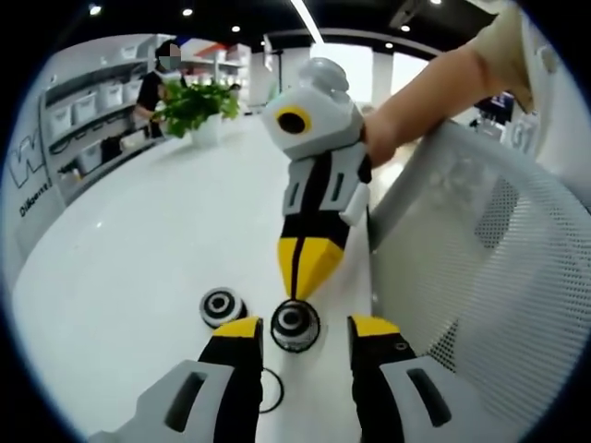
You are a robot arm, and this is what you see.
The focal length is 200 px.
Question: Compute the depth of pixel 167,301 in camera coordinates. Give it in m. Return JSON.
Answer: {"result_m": 0.172}

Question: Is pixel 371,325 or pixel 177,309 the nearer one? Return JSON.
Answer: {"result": "pixel 371,325"}

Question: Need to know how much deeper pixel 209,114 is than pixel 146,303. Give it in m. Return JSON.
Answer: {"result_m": 0.448}

